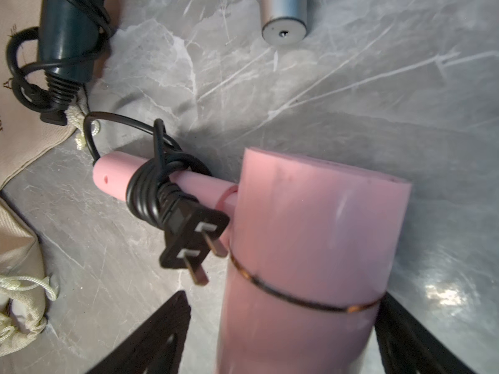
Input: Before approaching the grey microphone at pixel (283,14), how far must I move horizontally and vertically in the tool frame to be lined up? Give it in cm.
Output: right 0.1 cm, then up 11.1 cm
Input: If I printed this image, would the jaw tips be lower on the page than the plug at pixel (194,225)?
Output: yes
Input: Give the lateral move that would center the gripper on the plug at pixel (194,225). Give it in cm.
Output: left 3.4 cm
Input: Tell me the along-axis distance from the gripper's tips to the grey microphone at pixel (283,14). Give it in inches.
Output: 2.6 in
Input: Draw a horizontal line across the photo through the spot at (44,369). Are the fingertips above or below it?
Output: above
